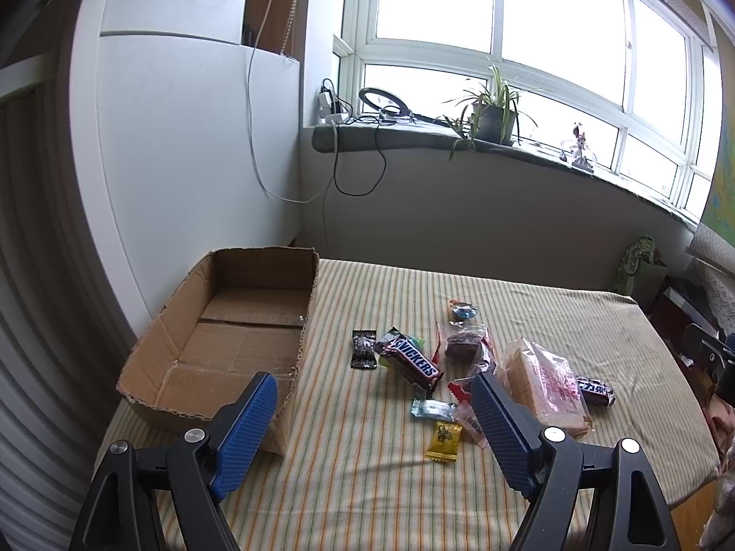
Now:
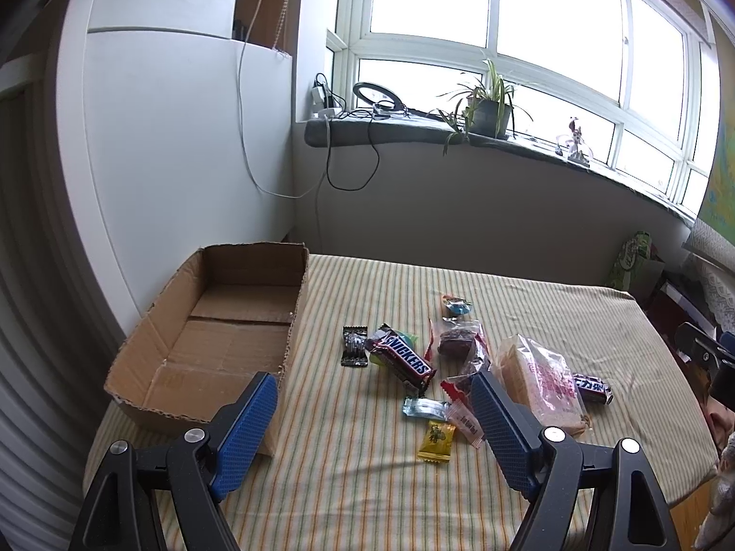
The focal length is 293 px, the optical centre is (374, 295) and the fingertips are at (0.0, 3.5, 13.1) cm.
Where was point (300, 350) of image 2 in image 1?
[310, 352]
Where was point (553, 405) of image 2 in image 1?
[557, 407]
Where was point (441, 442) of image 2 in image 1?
[448, 442]
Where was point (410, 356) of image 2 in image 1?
[418, 358]
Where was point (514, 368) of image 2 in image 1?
[519, 371]
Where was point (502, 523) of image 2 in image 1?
[507, 521]
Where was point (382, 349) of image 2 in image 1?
[391, 352]
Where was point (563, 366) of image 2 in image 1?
[567, 369]
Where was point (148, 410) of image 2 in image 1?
[162, 410]
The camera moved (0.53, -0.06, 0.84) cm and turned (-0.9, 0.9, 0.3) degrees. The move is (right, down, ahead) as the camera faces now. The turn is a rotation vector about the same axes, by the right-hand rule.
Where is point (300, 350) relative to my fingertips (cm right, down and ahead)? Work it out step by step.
In image 1: (310, 352)
Lens distortion: small
With the camera's turn undone = (310, 352) rotated by (0.9, -0.9, -0.3) degrees = (306, 348)
Disparity in x = 306 - 300 = 6 px, too small to triangulate
Depth by eye ~ 31.2 cm
Right of the camera ~ -8.1 cm
Down from the camera ~ 6.0 cm
From the fingertips = (right, down, depth) - fingertips = (-8.1, 6.0, 31.2) - (0.0, 3.5, 13.1) = (-8.1, 2.5, 18.1) cm
Between the fingers? no
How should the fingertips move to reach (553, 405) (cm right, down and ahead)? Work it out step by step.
In image 1: (557, 407)
Lens distortion: too large to triangulate
Depth by eye ~ 21.4 cm
Right of the camera ~ 16.1 cm
Down from the camera ~ 9.9 cm
From the fingertips = (right, down, depth) - fingertips = (16.1, 9.9, 21.4) - (0.0, 3.5, 13.1) = (16.1, 6.4, 8.3) cm
Between the fingers? no
